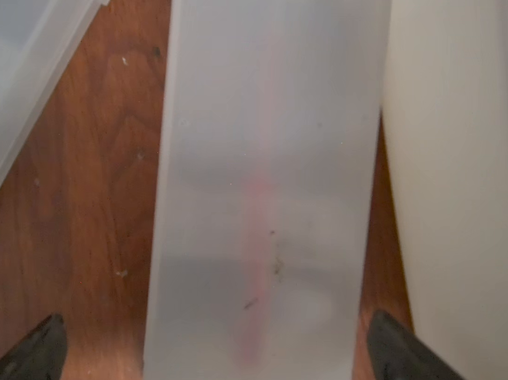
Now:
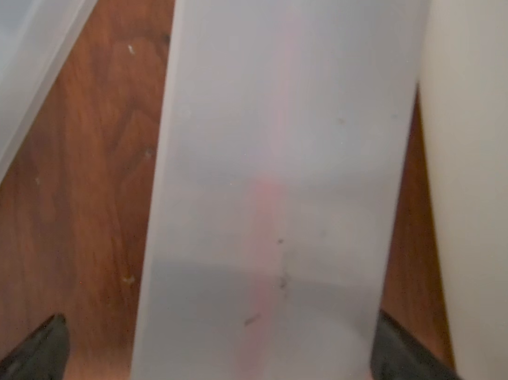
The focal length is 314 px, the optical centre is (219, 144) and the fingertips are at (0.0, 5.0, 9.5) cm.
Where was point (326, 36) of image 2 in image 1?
[299, 52]
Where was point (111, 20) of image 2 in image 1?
[106, 35]
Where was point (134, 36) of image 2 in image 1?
[128, 50]
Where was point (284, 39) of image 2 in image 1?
[262, 54]
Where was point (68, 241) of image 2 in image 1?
[65, 238]
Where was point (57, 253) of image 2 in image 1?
[54, 249]
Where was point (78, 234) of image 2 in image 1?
[75, 231]
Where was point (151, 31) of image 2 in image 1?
[143, 45]
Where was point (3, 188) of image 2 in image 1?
[4, 189]
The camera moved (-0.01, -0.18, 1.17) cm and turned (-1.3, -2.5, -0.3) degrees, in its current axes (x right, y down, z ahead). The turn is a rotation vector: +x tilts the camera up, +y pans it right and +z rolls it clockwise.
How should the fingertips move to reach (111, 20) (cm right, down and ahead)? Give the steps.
Match in image 1: (106, 35)
Lens distortion: small
Corrected for the turn = (106, 35) rotated by (1.3, 2.5, 0.3) degrees = (121, 28)
Parallax in x = 121 - 111 = 10 px
Pixels from centre = 121 - 219 = -98 px
Depth = (focal length · move right - pixels from centre · move ahead) / parallax = (314 · (-0.01) - (-98) · 1.17) / 10 = (-3.14 - (-114.66)) / 10 = 111.52 / 10 = 11.2 cm
Right of the camera ≈ -3.9 cm
Down from the camera ≈ -4.2 cm
Offset = (right, down, depth) - fingertips = (-3.9, -4.2, 11.2) - (0.0, 5.0, 9.5) = (-3.9, -9.2, 1.7) cm
If I closed now, would that point be between the fingertips? no
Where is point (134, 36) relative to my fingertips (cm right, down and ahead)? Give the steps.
Match in image 1: (128, 50)
Lens distortion: small
Corrected for the turn = (128, 50) rotated by (1.3, 2.5, 0.3) degrees = (143, 43)
Parallax in x = 143 - 134 = 9 px, too small to triangulate
Depth by eye ≈ 10.7 cm
Right of the camera ≈ -2.9 cm
Down from the camera ≈ -3.5 cm
Offset = (right, down, depth) - fingertips = (-2.9, -3.5, 10.7) - (0.0, 5.0, 9.5) = (-2.9, -8.5, 1.2) cm
If I closed now, would that point be between the fingertips? no
